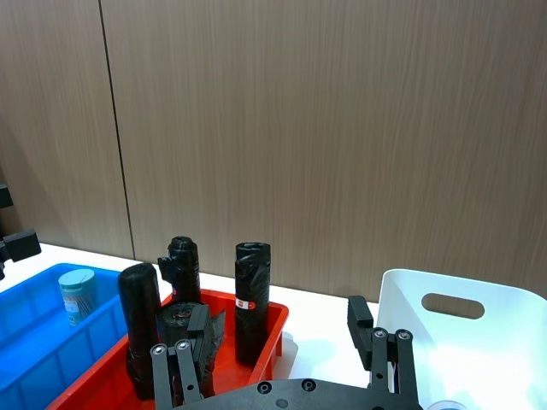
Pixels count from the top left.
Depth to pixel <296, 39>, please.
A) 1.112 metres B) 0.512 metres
B

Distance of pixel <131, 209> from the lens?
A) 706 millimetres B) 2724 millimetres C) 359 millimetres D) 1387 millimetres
A

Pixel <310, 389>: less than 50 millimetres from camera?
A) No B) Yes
A

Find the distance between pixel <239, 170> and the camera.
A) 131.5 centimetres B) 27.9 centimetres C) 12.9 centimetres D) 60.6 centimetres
D

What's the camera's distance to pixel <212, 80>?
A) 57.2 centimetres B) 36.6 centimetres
A

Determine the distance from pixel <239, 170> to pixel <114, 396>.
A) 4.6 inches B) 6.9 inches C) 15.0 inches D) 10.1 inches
C

